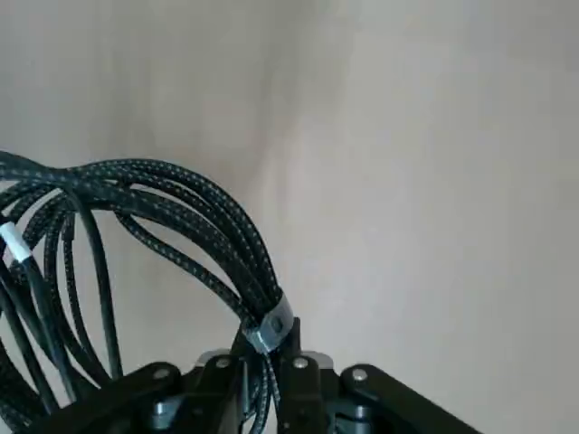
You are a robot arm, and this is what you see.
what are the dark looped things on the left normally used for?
They look like cables, which normally carry power or signals.

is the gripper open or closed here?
Can't tell for sure, since the fingertips aren't clearly in view.

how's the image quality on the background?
Soft and blurry, low detail

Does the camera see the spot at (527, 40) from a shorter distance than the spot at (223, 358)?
nope

